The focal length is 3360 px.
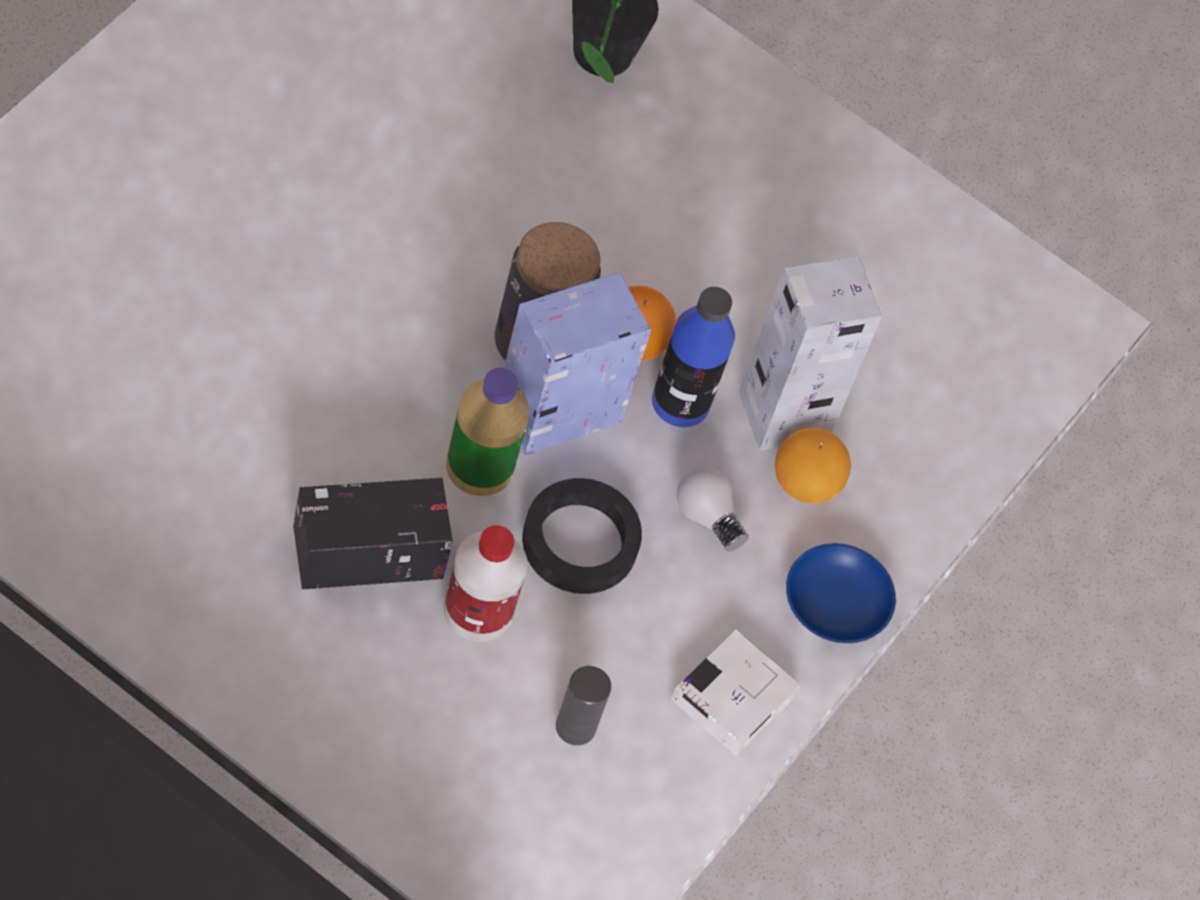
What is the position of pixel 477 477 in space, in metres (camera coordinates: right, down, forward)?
(-0.110, 0.025, 3.025)

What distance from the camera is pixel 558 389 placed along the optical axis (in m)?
2.995

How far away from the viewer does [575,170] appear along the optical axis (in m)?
3.250

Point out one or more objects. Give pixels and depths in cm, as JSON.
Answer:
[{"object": "box", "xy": [577, 359], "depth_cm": 296.0}]

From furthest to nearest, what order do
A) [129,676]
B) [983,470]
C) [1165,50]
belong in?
[1165,50]
[983,470]
[129,676]

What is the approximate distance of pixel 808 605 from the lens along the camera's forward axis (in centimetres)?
304.6

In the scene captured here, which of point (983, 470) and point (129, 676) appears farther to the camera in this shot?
point (983, 470)

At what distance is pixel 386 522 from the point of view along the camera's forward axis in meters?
2.941

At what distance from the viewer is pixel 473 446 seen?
298.4 cm

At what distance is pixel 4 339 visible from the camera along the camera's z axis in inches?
120.38

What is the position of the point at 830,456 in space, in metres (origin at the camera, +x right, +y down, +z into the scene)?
(0.210, 0.006, 3.058)

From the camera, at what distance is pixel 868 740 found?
13.138ft

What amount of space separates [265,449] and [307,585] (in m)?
0.147

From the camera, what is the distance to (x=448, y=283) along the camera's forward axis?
316.3 cm

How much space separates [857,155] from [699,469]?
435mm

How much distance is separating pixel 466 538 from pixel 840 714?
1.188 meters

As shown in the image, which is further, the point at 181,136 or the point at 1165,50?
the point at 1165,50

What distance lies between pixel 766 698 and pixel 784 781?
3.315ft
